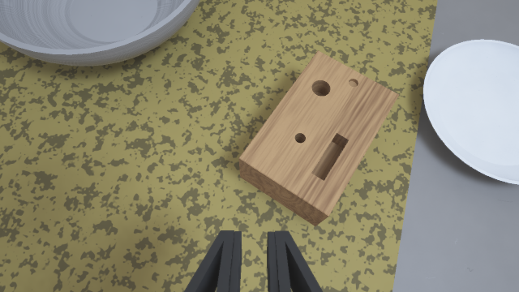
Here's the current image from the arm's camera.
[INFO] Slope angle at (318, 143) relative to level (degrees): 0
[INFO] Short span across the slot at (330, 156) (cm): 1
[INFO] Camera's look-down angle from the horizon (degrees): 68
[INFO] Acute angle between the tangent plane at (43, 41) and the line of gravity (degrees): 52
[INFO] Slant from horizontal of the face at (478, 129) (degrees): 0
